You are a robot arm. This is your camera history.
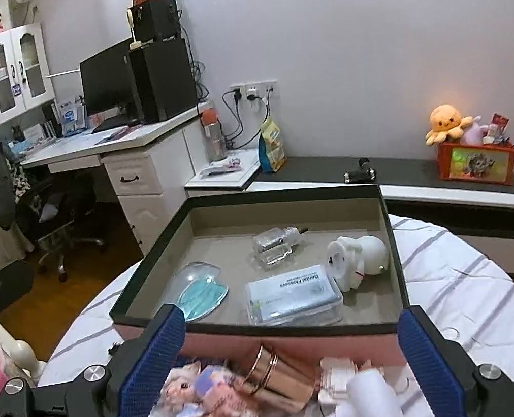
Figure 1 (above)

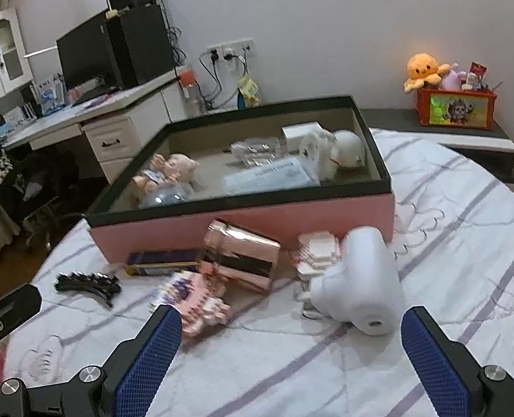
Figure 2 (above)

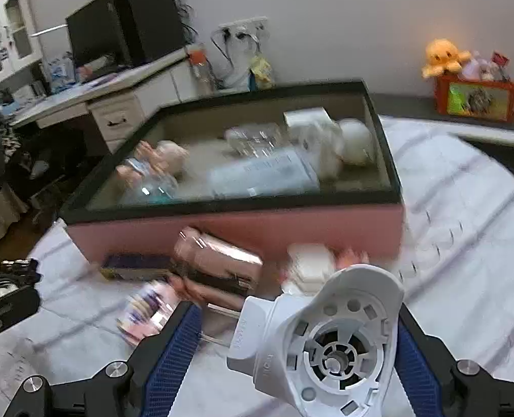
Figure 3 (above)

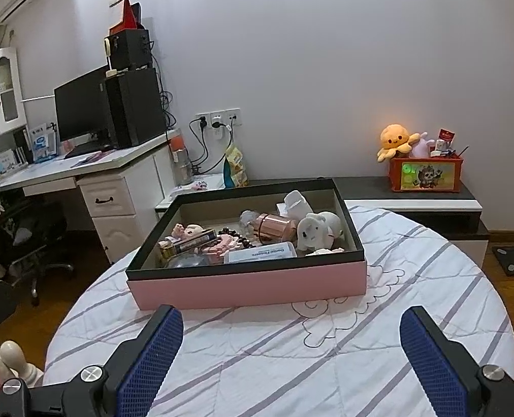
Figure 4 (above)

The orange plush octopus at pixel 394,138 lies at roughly 124.8 cm from the camera.
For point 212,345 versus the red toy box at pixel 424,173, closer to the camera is point 212,345.
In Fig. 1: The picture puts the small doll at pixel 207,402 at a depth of 19.9 cm.
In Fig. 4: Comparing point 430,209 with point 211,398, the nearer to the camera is point 211,398.
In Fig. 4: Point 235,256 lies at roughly 38.5 cm from the camera.
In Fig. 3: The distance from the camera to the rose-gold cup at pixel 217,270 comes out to 18.2 cm.
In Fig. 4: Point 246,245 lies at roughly 44.3 cm from the camera.
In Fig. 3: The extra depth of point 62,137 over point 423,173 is 145.6 cm.
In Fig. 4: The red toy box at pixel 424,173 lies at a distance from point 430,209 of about 19.4 cm.
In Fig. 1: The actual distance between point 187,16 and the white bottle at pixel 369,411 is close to 170.1 cm.
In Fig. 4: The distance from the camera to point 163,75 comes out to 156.9 cm.
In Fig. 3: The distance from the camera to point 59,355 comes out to 19.1 cm.
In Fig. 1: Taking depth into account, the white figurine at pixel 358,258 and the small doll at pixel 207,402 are 19.5 cm apart.
